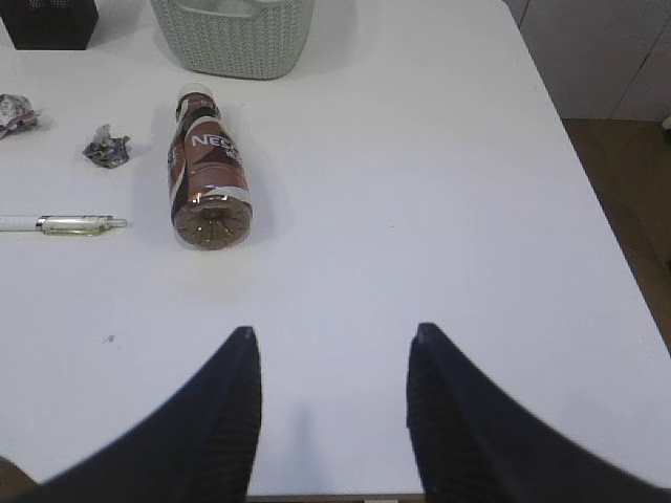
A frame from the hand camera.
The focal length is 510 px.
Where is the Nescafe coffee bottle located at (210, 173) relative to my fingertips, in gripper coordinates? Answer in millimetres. left by 83 mm; down by 42 mm; forward by 256 mm
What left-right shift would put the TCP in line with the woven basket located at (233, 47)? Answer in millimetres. left by 87 mm
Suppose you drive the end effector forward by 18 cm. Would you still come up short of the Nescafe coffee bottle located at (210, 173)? yep
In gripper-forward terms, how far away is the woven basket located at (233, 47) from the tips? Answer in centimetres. 42.8 cm
